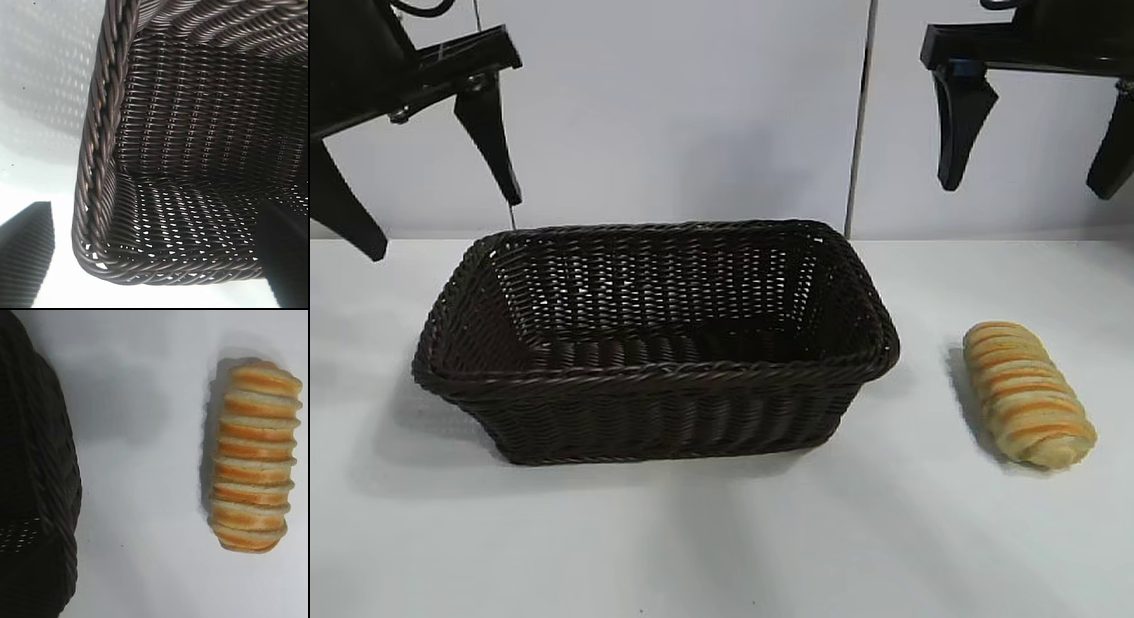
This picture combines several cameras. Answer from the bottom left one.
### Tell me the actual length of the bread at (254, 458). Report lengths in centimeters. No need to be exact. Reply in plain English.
I make the bread at (254, 458) about 14 cm.

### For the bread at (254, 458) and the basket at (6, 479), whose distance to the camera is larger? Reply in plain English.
Farther: the basket

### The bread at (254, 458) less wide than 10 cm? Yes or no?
yes

